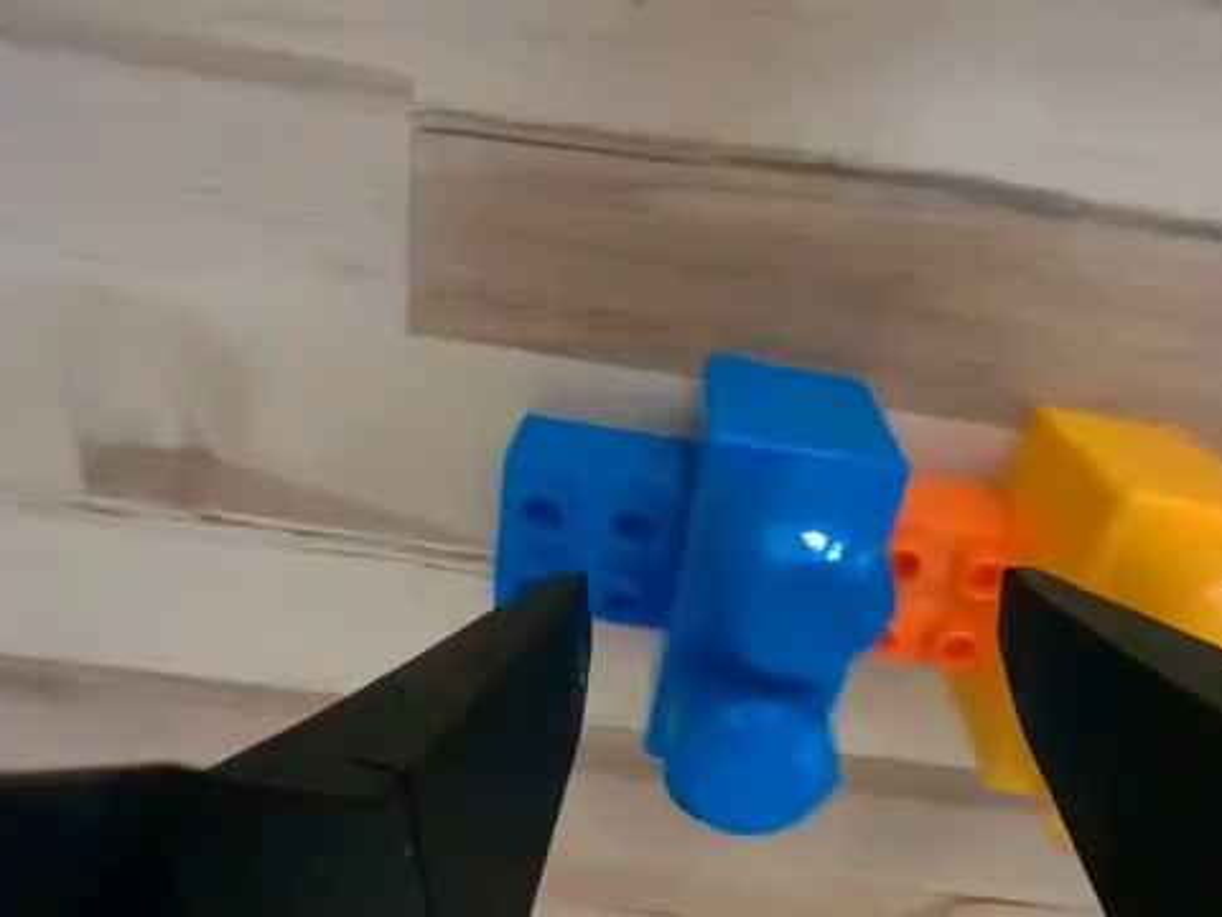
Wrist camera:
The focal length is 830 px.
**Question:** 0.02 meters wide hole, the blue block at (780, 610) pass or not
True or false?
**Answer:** false

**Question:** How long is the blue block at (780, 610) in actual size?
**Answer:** 0.079 meters

